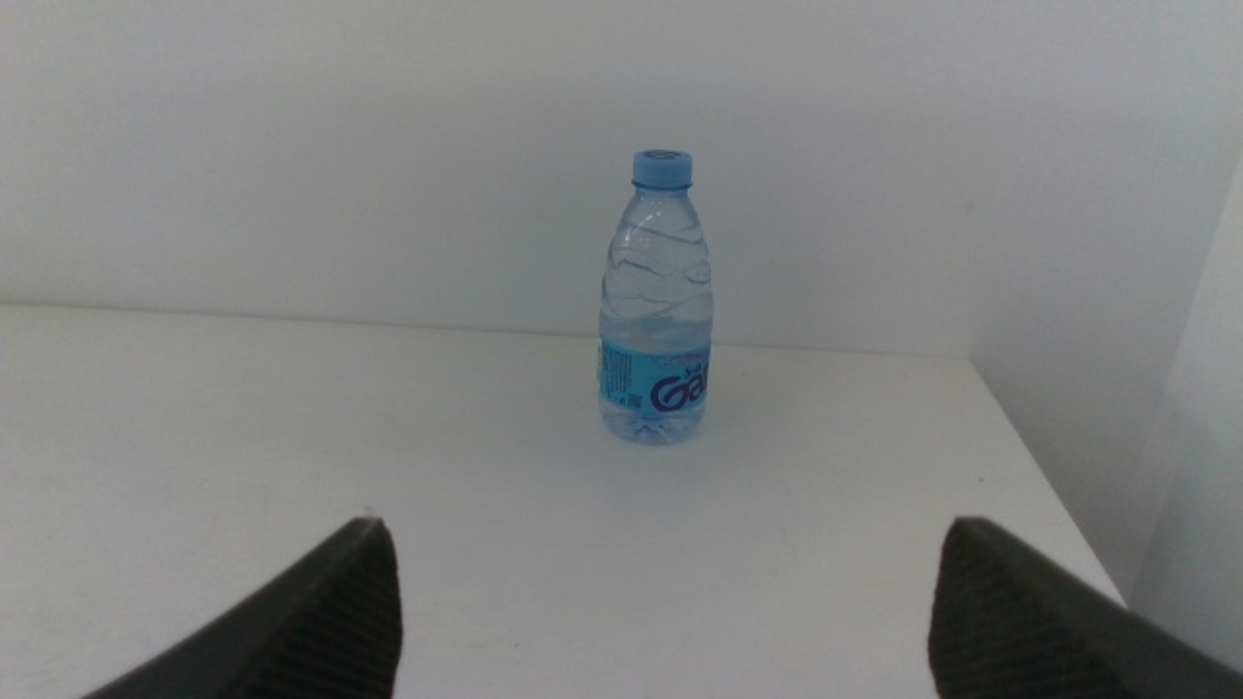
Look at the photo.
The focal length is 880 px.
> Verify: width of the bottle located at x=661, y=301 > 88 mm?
No
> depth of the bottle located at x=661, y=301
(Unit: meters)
0.482
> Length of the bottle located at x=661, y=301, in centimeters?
16.7
